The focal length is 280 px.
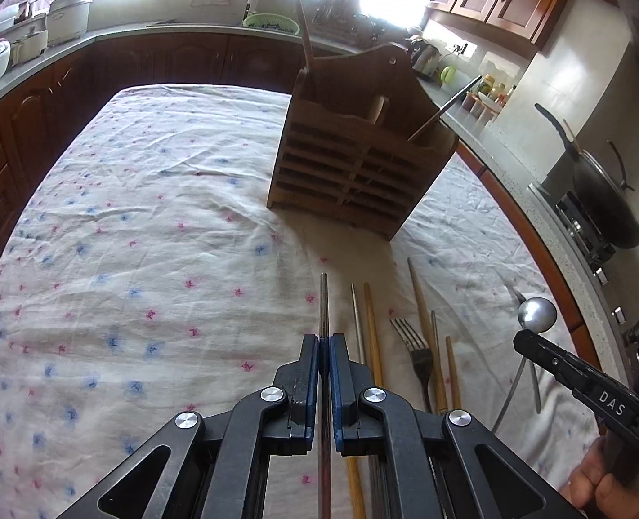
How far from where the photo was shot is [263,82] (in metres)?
1.135

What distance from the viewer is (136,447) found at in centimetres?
11.2

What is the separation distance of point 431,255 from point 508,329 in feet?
0.462

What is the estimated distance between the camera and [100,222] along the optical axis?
7.78 inches

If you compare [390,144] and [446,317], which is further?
[446,317]

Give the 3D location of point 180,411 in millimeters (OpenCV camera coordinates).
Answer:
(-87, 94, 138)

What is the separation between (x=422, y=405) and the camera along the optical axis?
19.1cm

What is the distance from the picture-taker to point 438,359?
0.719ft

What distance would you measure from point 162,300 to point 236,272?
6.4 centimetres

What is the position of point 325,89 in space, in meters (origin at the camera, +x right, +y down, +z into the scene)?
(0.006, -0.162, 0.230)

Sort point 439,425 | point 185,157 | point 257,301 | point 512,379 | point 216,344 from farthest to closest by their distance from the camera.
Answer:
point 185,157
point 512,379
point 257,301
point 216,344
point 439,425

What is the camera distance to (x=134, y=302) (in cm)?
17.0

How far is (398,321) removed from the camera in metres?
0.235

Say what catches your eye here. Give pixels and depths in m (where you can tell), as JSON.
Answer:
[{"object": "wooden holder", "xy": [357, 175], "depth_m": 0.244}, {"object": "thin metal chopstick", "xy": [324, 300]}]

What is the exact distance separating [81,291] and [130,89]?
0.463 metres

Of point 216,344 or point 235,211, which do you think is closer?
point 216,344

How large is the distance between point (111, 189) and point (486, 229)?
0.531 m

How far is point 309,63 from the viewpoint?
203 mm
